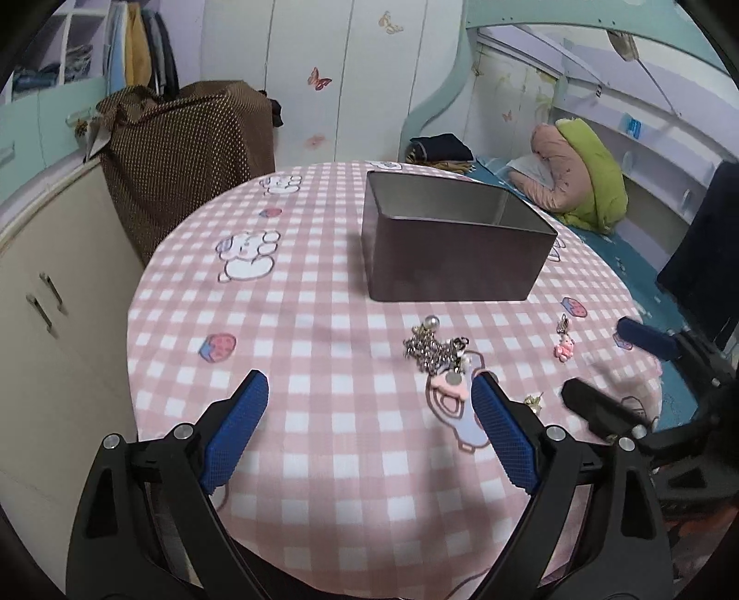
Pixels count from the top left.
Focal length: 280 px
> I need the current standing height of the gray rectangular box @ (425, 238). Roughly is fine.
67 mm
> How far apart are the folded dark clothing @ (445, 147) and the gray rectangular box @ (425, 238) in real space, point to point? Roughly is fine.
1406 mm
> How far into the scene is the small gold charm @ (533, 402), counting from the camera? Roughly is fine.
148 mm
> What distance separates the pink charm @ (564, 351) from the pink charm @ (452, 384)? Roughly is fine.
102 mm
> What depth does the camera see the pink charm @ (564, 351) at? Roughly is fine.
175 mm
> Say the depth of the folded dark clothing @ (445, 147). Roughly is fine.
1305 mm
